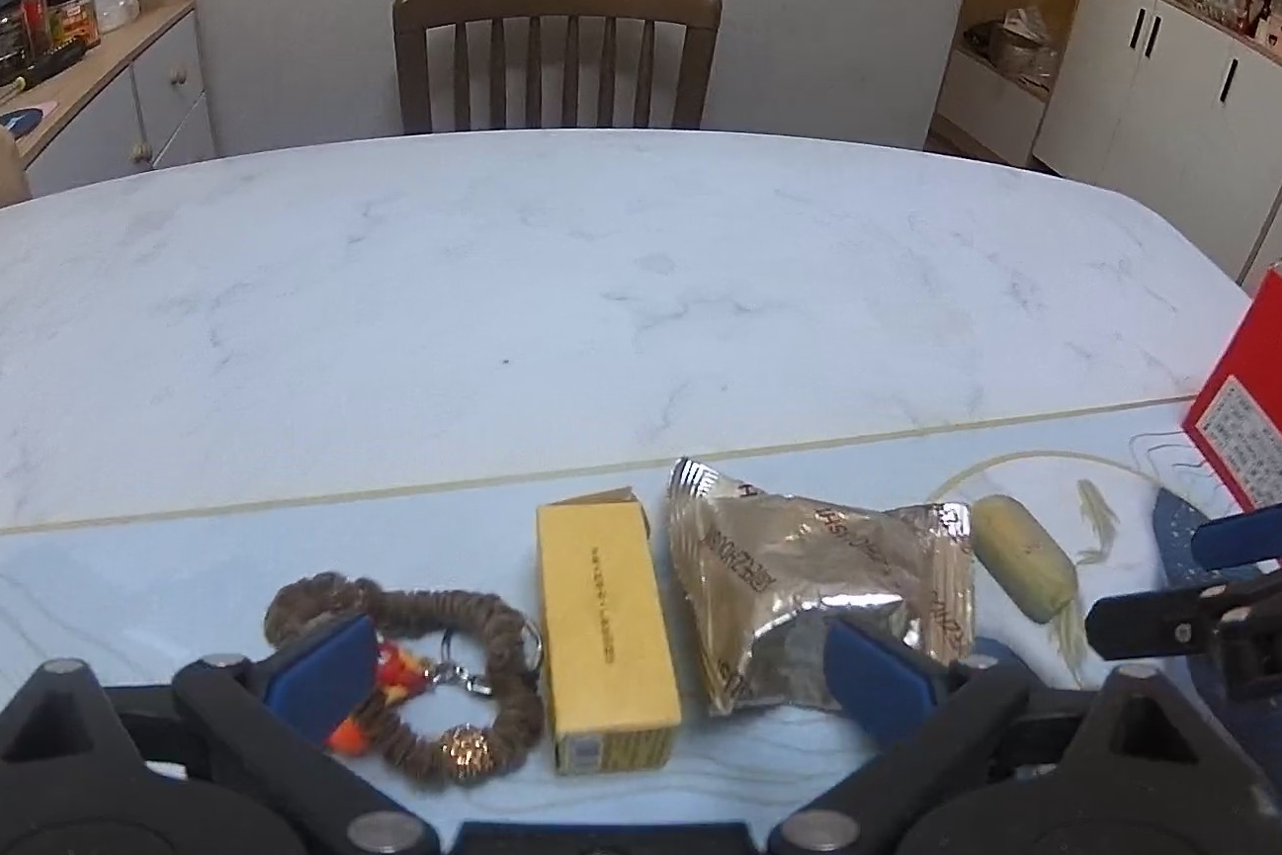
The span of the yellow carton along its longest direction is 3.0 in.
